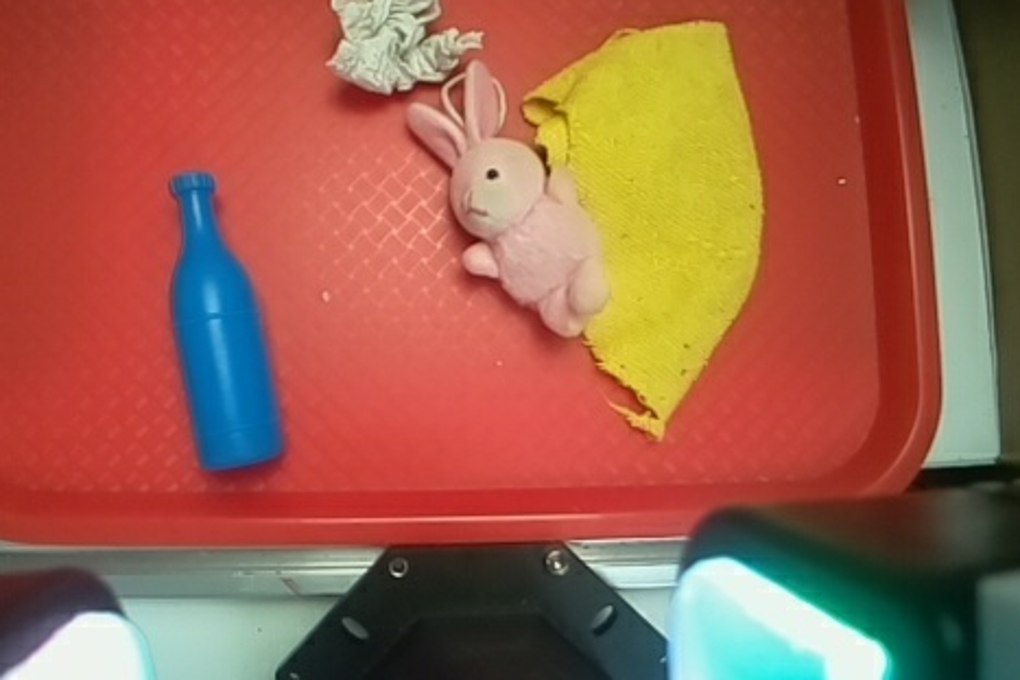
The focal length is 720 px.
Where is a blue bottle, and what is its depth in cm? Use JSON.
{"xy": [226, 333], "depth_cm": 25.8}
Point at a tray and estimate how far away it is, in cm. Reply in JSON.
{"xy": [86, 20], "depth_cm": 28.8}
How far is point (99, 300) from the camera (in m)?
0.28
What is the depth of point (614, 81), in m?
0.27
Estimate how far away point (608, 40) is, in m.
0.29
